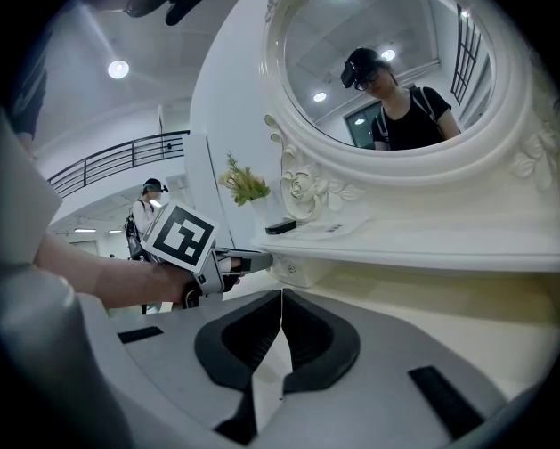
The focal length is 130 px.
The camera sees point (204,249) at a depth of 5 inches.
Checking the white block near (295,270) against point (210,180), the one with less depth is the white block near (295,270).
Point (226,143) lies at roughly 29 inches from the camera.
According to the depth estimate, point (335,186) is 10 inches from the camera.
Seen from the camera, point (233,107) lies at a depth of 21 inches.
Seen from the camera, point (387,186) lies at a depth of 7 inches.
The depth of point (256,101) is 15 inches.
